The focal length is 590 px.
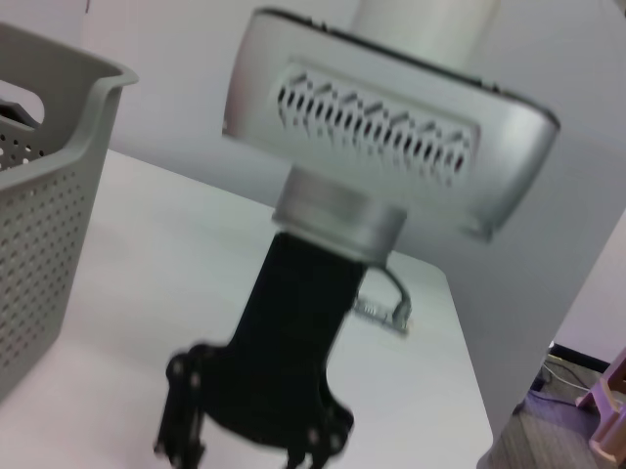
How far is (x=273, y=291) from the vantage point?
263 mm

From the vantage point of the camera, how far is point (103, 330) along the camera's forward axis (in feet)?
1.455

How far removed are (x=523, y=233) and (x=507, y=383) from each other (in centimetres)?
24.8

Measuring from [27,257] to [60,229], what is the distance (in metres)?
0.031

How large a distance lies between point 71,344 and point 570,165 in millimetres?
671

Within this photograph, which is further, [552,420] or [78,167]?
[552,420]

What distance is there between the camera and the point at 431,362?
570 millimetres

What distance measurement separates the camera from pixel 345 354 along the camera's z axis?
529mm

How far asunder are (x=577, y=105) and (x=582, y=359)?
1999 millimetres

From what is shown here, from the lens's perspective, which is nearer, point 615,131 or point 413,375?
point 413,375

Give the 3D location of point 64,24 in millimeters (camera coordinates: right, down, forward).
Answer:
(-323, -286, 805)

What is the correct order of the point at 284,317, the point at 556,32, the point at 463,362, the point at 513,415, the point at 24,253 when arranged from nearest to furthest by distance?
the point at 284,317, the point at 24,253, the point at 463,362, the point at 556,32, the point at 513,415

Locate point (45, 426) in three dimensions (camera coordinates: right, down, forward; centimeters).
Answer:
(-14.8, 10.8, 34.3)

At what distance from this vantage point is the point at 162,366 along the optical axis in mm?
427

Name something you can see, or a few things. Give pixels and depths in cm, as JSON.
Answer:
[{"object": "bin wall", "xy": [48, 244], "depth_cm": 32.7}]

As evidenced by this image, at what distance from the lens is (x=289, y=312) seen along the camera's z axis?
263 millimetres

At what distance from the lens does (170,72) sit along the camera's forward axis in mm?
836

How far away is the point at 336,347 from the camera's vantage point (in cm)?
53.5
